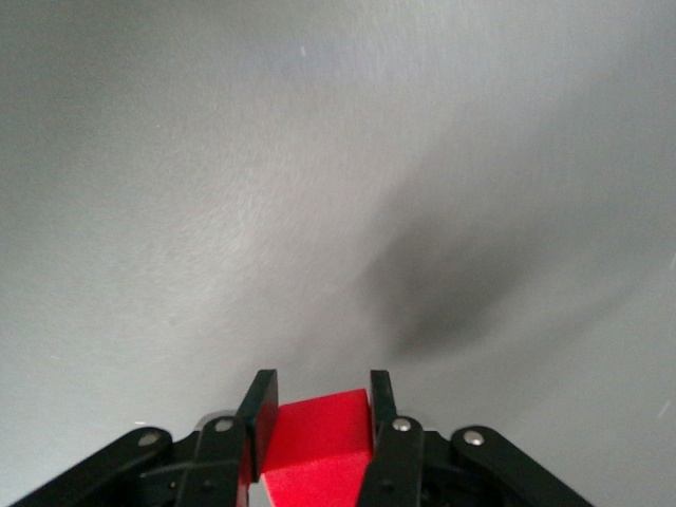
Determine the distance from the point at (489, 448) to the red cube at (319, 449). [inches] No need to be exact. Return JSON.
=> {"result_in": 2}
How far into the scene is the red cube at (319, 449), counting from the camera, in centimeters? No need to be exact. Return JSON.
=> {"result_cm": 13}
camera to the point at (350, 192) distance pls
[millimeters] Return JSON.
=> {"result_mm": 182}
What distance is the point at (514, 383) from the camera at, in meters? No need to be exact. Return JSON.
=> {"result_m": 0.20}
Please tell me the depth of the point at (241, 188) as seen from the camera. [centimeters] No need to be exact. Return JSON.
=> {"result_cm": 19}
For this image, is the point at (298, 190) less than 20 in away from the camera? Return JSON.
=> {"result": true}
